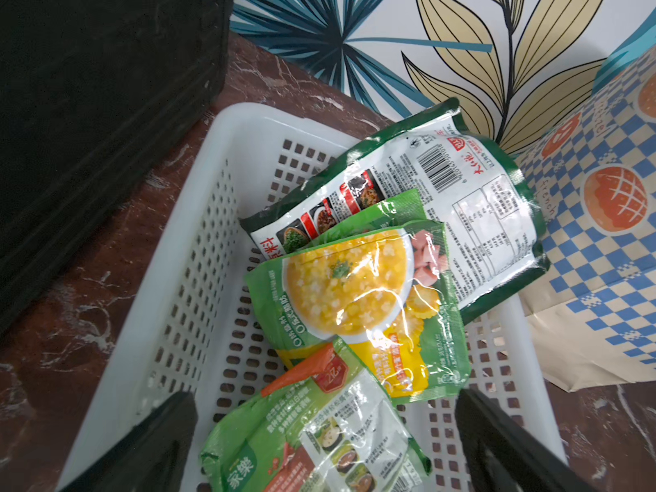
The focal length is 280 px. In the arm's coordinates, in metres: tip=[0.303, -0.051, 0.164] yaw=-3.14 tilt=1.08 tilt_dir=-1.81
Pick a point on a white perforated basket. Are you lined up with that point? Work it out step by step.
White perforated basket: pixel (193, 344)
Spot straight below the gripper: (252, 413)
Offset right in the picture ≈ -0.047 m
Offset up in the picture ≈ 0.035 m
Picture right, in the arm's axes = (cos(yaw), sin(yaw)) = (cos(-3.14), sin(-3.14)) = (-1.000, -0.002)
Picture up, in the arm's axes = (-sin(yaw), cos(yaw)) = (0.002, -1.000)
Move = offset right * picture right + offset up * picture up = -0.047 * (-1.000, -0.002) + 0.035 * (0.002, -1.000) = (0.047, -0.035) m
Target = tip + move = (0.303, -0.051) + (0.047, -0.035) = (0.350, -0.086) m
Length of the move = sqrt(0.047^2 + (-0.035)^2) = 0.059 m
Lined up (within 0.02 m)? 0.059 >= 0.02, so no
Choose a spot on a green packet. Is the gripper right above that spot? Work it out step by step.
Green packet: pixel (368, 288)
Spot straight below the gripper: (252, 413)
Offset right in the picture ≈ 0.063 m
Offset up in the picture ≈ 0.076 m
Picture right, in the arm's axes = (cos(yaw), sin(yaw)) = (cos(-3.14), sin(-3.14)) = (-1.000, -0.002)
Picture up, in the arm's axes = (-sin(yaw), cos(yaw)) = (0.002, -1.000)
Move = offset right * picture right + offset up * picture up = 0.063 * (-1.000, -0.002) + 0.076 * (0.002, -1.000) = (-0.063, -0.076) m
Target = tip + move = (0.303, -0.051) + (-0.063, -0.076) = (0.240, -0.127) m
Length of the move = sqrt((-0.063)^2 + (-0.076)^2) = 0.099 m
Lined up (within 0.02 m)? 0.099 >= 0.02, so no
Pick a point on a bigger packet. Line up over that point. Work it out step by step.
Bigger packet: pixel (425, 154)
Spot straight below the gripper: (252, 413)
Offset right in the picture ≈ 0.091 m
Offset up in the picture ≈ 0.167 m
Picture right, in the arm's axes = (cos(yaw), sin(yaw)) = (cos(-3.14), sin(-3.14)) = (-1.000, -0.002)
Picture up, in the arm's axes = (-sin(yaw), cos(yaw)) = (0.002, -1.000)
Move = offset right * picture right + offset up * picture up = 0.091 * (-1.000, -0.002) + 0.167 * (0.002, -1.000) = (-0.091, -0.167) m
Target = tip + move = (0.303, -0.051) + (-0.091, -0.167) = (0.212, -0.218) m
Length of the move = sqrt((-0.091)^2 + (-0.167)^2) = 0.190 m
Lined up already (within 0.02 m)? 0.190 >= 0.02, so no
